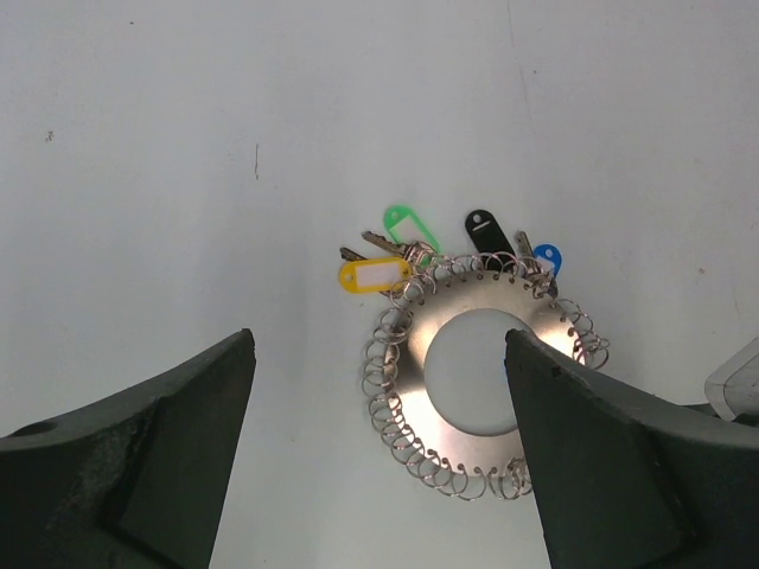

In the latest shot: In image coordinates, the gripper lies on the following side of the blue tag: left.
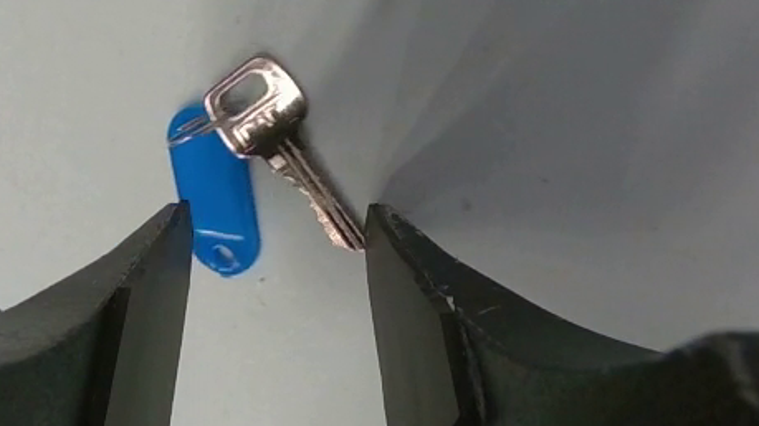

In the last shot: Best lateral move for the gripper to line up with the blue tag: left.
